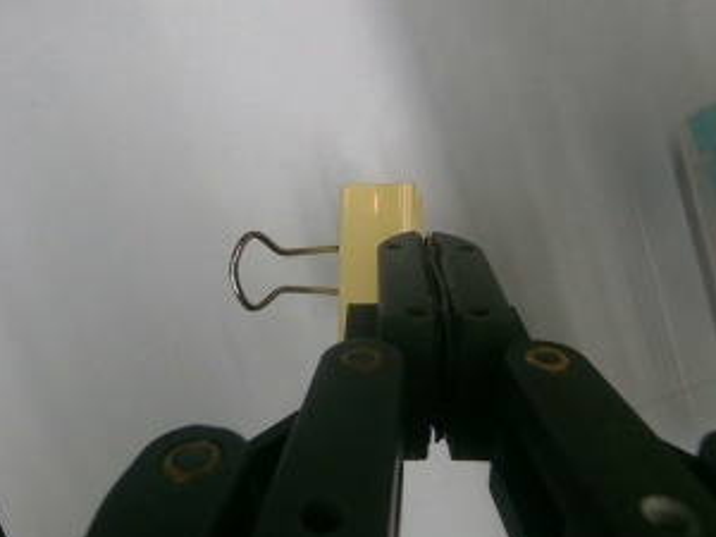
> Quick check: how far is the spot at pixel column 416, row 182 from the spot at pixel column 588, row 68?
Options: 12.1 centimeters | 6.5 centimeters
6.5 centimeters
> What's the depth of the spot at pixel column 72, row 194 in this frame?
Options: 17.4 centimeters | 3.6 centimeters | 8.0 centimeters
17.4 centimeters
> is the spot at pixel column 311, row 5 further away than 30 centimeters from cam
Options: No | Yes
No
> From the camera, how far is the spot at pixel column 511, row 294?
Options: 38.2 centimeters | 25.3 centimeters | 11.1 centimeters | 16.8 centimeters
16.8 centimeters
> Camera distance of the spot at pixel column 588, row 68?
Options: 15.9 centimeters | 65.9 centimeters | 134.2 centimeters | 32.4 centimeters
15.9 centimeters
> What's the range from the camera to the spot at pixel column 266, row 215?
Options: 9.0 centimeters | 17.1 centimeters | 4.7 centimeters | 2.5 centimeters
17.1 centimeters
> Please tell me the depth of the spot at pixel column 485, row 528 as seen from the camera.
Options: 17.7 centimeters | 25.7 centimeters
17.7 centimeters
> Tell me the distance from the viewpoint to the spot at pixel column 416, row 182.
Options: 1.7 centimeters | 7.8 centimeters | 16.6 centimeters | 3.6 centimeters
16.6 centimeters
